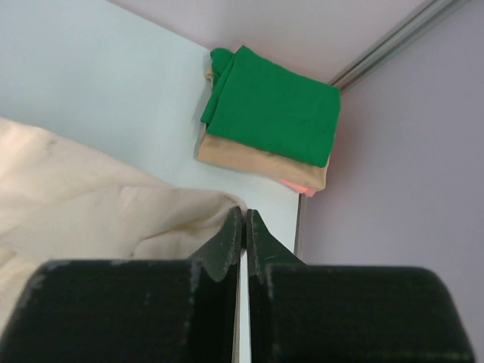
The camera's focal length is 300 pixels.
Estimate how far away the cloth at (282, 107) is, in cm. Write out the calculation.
True size ≈ 22.0 cm
Opposite edges: (214, 86), (336, 124)
Size in the image = √((336 - 214)² + (124 - 86)²) = 128 px
Distance from the camera = focal length × true size / size in the image = 300 × 22.0 / 128 = 51.6 cm
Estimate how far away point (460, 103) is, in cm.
39.5
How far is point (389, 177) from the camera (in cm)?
46.8
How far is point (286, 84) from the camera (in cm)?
52.2
